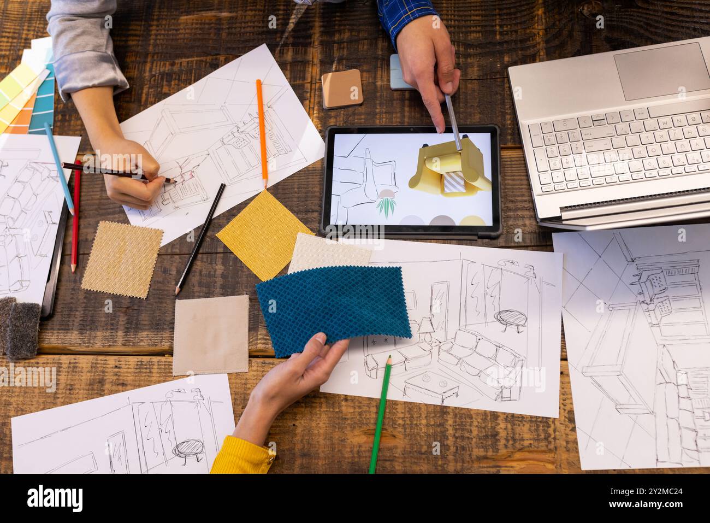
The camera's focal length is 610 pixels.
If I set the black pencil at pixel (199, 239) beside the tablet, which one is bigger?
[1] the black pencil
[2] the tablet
2
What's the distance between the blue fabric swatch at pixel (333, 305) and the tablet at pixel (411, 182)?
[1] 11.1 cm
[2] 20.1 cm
2
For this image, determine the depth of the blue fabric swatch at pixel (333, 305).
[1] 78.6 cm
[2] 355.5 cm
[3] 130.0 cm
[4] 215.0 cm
1
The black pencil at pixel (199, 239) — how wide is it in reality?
0.6 cm.
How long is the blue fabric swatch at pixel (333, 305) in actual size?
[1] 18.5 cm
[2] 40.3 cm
1
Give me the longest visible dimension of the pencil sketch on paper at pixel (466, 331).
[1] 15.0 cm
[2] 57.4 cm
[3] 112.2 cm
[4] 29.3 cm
4
